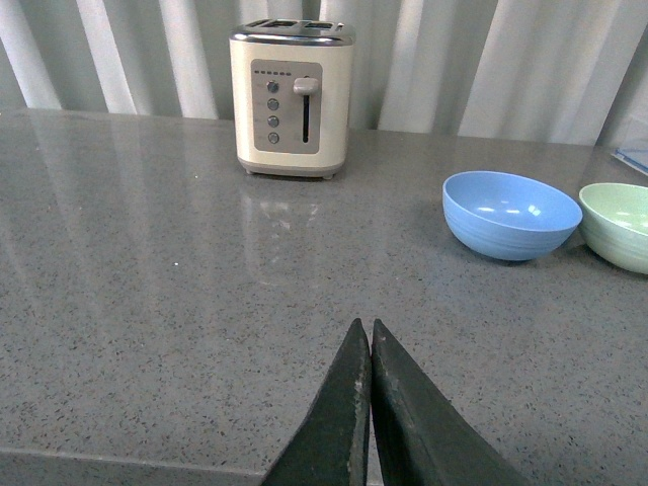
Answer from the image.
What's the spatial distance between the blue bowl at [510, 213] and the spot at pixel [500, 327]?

Around 18.3 cm, point to point.

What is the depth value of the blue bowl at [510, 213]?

Estimated at 45.7 cm.

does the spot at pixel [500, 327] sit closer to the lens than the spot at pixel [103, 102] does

yes

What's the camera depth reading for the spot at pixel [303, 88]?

Maybe 46.5 cm.

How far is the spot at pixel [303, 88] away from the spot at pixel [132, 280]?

My estimate is 28.0 cm.

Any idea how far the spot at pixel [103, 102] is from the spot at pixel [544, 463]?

~91.5 cm

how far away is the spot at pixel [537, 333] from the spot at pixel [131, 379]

I get 30.3 cm.

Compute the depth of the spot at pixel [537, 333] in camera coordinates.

The depth is 32.0 cm.

